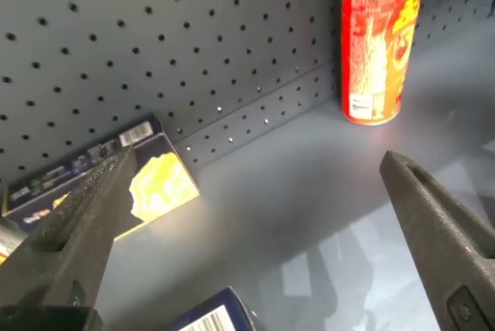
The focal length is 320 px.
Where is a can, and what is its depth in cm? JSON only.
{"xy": [379, 20], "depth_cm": 27.7}
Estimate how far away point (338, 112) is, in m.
0.398
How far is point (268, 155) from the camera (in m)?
0.386
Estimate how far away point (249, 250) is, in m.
0.319
